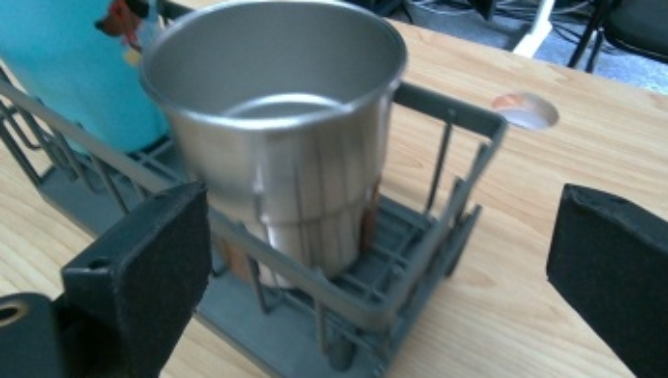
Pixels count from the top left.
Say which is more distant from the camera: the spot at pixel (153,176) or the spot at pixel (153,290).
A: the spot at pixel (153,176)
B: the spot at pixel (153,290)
A

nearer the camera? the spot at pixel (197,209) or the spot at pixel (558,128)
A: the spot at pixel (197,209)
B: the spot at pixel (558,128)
A

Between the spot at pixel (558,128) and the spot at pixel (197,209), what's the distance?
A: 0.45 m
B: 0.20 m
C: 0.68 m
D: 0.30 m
D

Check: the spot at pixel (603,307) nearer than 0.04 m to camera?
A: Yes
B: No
B

